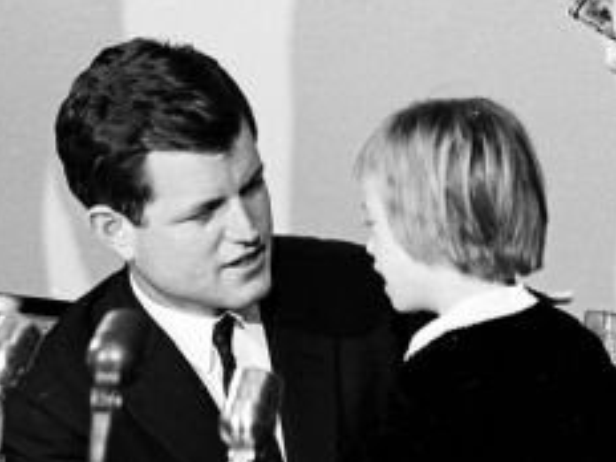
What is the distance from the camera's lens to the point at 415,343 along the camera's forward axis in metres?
3.33

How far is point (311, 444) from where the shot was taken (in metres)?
3.59

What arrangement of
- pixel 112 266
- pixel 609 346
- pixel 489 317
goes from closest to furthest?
pixel 489 317 < pixel 609 346 < pixel 112 266

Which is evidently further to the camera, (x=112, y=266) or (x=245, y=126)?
(x=112, y=266)

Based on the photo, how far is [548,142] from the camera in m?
4.64

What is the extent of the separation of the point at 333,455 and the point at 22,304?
840 mm

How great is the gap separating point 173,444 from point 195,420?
41mm

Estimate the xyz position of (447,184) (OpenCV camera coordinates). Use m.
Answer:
(0.17, -0.06, 3.34)

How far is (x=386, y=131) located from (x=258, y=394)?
0.83m

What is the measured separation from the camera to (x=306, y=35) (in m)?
4.79

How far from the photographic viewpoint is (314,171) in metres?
4.81

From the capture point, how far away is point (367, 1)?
473 centimetres

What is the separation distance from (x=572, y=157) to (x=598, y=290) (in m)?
0.22

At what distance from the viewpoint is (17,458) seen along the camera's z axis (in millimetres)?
3599

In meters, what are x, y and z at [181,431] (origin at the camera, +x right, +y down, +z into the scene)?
(-0.16, 0.26, 3.55)

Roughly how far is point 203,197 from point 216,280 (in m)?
0.11

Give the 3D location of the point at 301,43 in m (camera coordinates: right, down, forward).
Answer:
(-0.01, -0.32, 4.79)

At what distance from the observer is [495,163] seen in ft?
11.0

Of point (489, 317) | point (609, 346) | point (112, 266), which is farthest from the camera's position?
point (112, 266)

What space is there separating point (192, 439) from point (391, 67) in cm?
133

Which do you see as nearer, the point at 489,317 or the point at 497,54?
the point at 489,317

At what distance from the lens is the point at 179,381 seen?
11.7 ft
